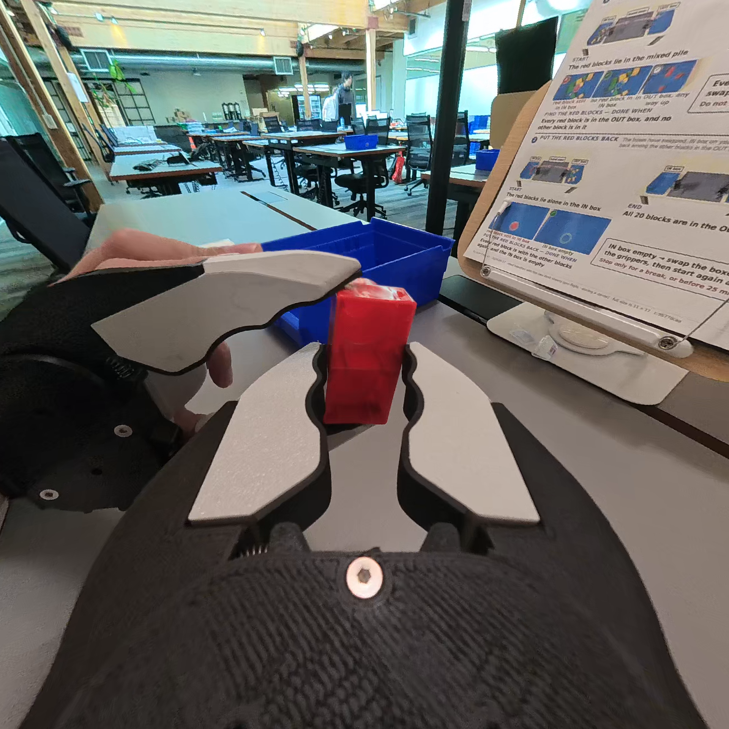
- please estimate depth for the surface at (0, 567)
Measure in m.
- 0.24 meters
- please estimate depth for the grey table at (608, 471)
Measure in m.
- 0.28 meters
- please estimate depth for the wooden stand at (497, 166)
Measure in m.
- 0.40 meters
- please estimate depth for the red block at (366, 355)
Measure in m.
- 0.13 meters
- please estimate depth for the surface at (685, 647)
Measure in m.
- 0.19 meters
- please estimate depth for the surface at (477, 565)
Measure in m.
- 0.05 meters
